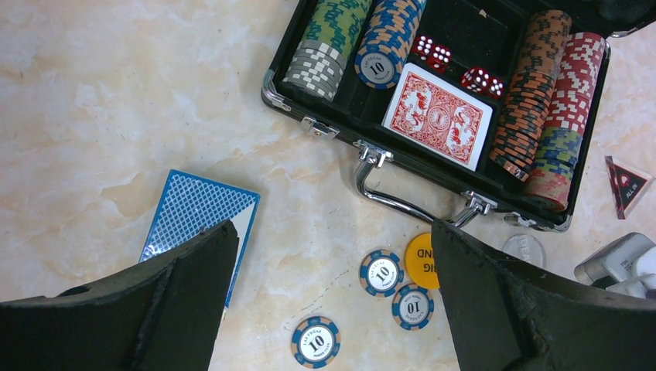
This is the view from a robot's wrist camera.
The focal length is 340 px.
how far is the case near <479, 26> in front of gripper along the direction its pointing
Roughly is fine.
0.25 meters
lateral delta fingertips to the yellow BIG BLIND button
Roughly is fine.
0.08 meters right
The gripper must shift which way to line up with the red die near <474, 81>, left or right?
Right
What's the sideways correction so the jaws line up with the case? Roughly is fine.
0.14 meters right
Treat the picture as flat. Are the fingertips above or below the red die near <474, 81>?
Below
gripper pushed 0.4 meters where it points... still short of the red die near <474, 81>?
No
